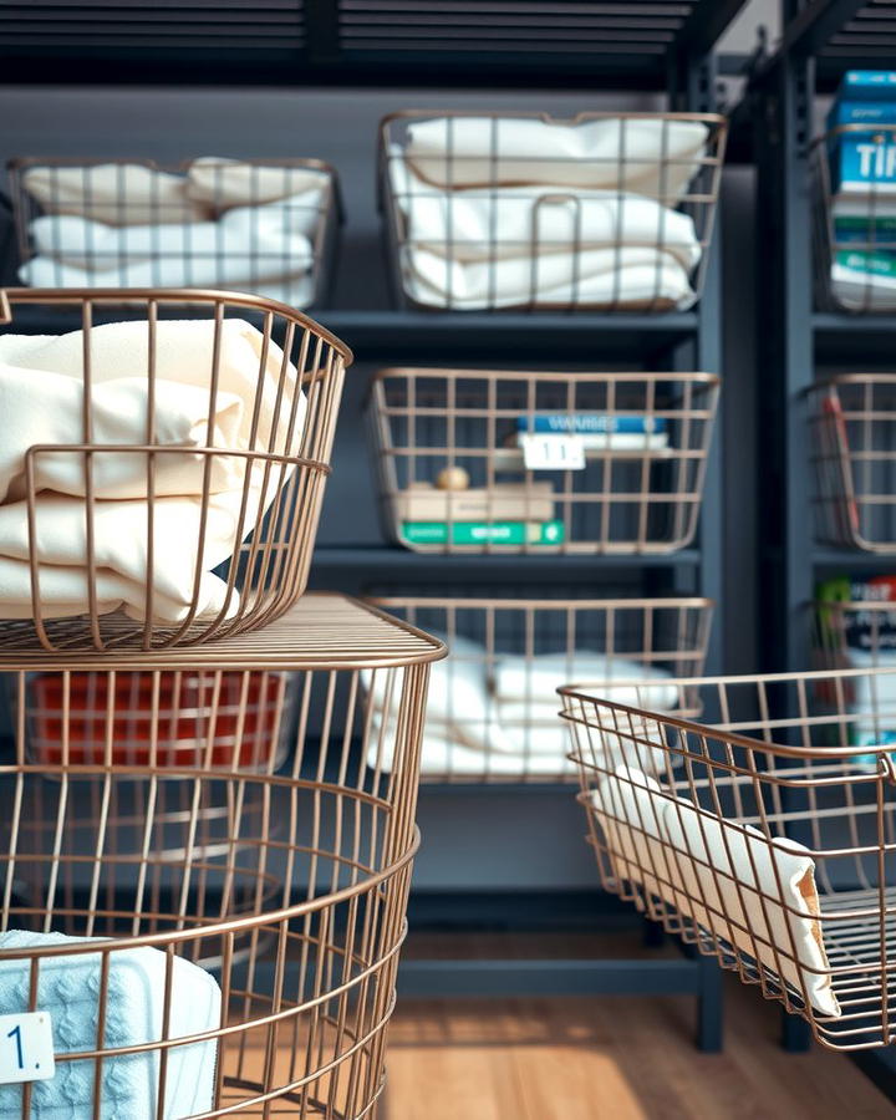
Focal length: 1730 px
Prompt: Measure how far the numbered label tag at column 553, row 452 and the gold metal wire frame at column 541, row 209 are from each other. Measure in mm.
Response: 278 millimeters

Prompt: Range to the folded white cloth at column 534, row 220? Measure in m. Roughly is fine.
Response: Maybe 1.96 meters.

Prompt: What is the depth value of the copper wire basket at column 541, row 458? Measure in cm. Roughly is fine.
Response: 195 centimeters or so.

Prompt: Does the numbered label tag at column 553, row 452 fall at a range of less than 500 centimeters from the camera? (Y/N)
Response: Y

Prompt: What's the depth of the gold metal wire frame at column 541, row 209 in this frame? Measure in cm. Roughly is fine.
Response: Looks like 197 centimeters.

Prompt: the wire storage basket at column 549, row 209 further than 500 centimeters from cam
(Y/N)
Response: N

